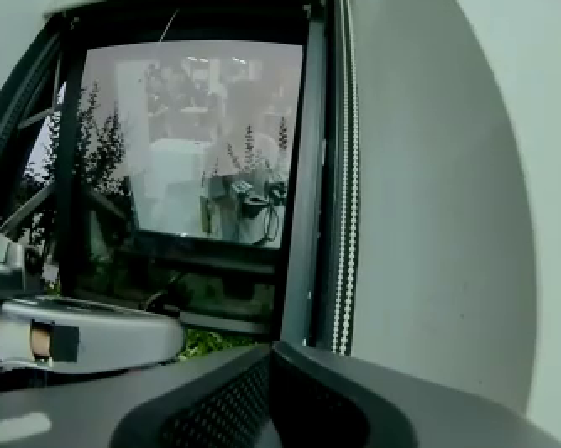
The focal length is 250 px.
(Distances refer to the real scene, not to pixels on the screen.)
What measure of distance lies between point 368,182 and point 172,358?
26.6 centimetres

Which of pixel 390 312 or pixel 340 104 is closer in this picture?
pixel 390 312

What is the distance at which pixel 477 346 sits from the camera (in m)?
0.096

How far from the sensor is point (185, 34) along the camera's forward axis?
51.9 centimetres

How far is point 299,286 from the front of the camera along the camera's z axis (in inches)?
12.92

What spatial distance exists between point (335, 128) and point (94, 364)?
374 millimetres

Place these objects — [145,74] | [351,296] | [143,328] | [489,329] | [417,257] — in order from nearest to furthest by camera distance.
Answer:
1. [489,329]
2. [143,328]
3. [417,257]
4. [351,296]
5. [145,74]

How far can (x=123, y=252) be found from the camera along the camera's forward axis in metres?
0.612

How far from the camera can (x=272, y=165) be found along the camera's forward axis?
0.592 meters

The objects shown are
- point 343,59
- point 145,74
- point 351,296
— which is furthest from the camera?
point 145,74

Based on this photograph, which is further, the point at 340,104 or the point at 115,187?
the point at 115,187

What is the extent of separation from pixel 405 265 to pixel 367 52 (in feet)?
1.046

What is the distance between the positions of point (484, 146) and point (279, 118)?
525mm

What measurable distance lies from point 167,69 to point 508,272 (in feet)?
2.354

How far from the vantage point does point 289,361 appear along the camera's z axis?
0.310ft

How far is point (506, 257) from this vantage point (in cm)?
8.9

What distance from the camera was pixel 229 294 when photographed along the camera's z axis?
64.6 cm

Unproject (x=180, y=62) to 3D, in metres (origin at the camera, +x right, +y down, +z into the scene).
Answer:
(-0.246, -0.399, 0.543)

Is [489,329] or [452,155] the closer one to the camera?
[489,329]

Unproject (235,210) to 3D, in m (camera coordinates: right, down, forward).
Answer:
(-0.107, -0.033, 0.607)

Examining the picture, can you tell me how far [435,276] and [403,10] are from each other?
25.3 cm

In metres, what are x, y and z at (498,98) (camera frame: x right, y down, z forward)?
(0.106, -0.062, 0.095)

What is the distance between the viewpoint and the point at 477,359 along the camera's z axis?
0.093 metres
